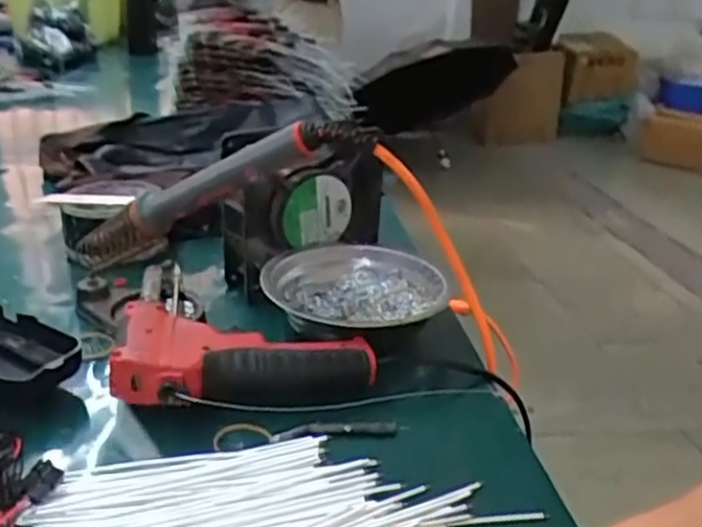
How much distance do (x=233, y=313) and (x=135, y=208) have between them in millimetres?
118

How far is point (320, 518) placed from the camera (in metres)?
0.335

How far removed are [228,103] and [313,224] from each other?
446 mm

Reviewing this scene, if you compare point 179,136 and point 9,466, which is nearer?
point 9,466

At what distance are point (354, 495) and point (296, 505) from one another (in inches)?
1.14

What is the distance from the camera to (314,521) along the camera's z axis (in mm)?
333

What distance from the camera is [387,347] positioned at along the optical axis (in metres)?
0.442

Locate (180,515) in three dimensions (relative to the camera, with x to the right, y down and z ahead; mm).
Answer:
(-78, 116, 331)

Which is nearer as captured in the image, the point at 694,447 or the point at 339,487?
the point at 339,487

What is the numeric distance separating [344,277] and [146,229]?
15.9cm

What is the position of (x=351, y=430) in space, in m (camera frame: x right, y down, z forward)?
(0.000, 0.091, 0.398)

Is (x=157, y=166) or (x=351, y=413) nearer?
(x=351, y=413)

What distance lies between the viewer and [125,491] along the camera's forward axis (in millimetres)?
345

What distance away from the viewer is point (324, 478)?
0.358m

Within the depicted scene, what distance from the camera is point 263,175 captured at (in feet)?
1.257

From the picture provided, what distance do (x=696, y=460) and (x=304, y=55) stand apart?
4.127ft

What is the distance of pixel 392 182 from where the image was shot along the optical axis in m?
0.559

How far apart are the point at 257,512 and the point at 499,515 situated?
11.5 centimetres

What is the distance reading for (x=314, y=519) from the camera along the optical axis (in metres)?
0.334

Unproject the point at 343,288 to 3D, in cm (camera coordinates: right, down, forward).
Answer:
(-0.6, 1.9, 53.6)

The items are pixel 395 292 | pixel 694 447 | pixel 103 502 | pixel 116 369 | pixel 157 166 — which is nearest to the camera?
pixel 103 502

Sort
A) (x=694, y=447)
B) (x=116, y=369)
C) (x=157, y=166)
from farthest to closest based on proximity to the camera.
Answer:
(x=694, y=447)
(x=157, y=166)
(x=116, y=369)

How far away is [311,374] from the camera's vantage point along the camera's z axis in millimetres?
409
